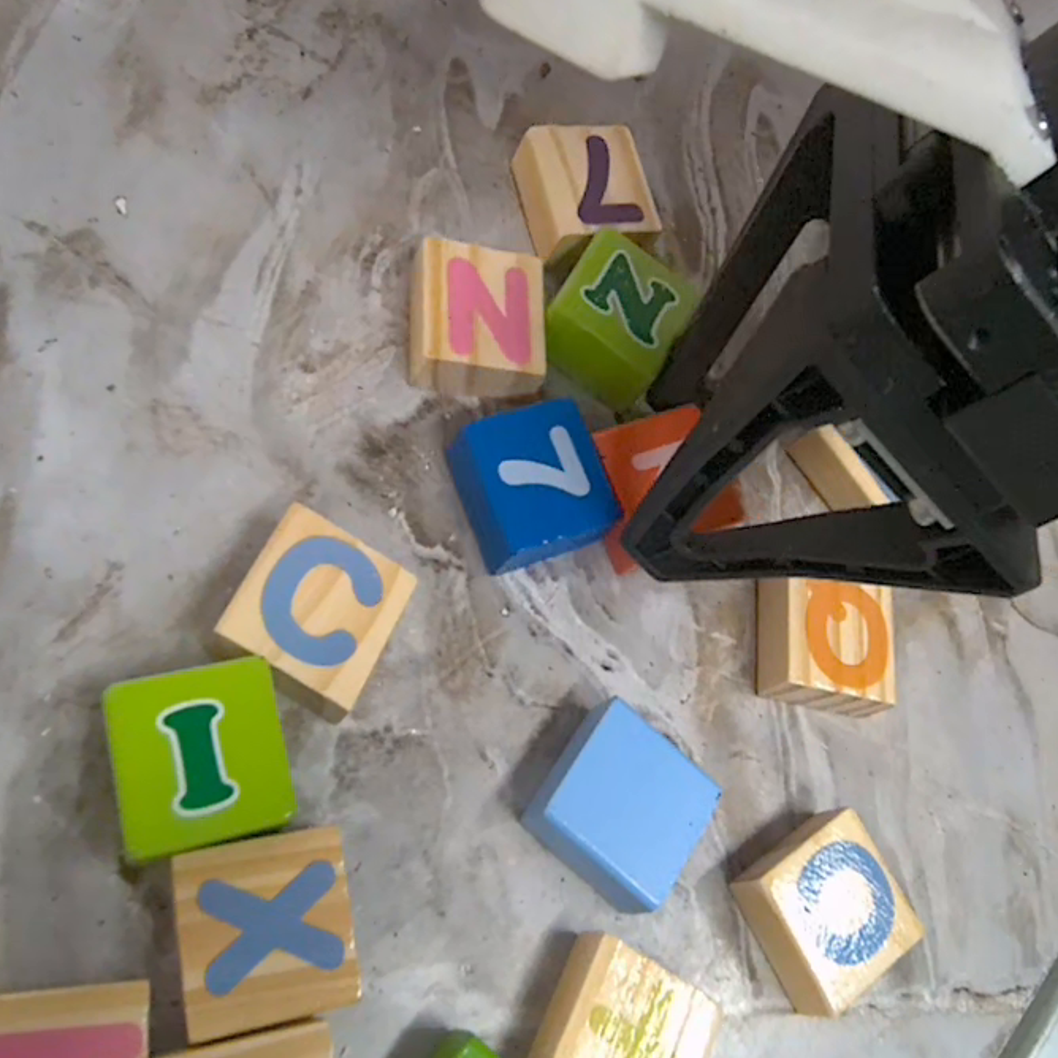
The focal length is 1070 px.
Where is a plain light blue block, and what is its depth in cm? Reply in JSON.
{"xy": [623, 806], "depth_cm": 21.5}
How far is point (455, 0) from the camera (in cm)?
28.9
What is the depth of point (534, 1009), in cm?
21.2
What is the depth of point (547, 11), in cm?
16.8
